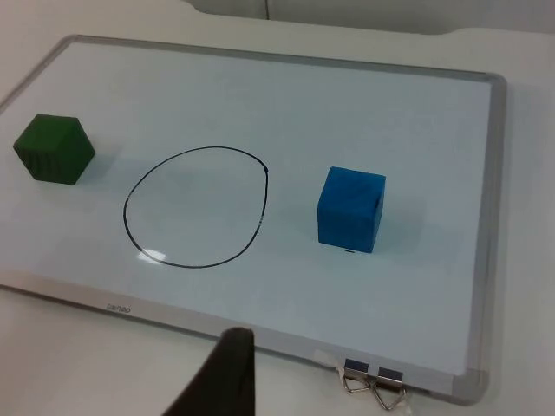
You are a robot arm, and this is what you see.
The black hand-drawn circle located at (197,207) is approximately 0.139 metres in width.
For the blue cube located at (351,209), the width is 0.053 metres.
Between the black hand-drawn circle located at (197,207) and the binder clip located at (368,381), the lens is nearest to the binder clip.
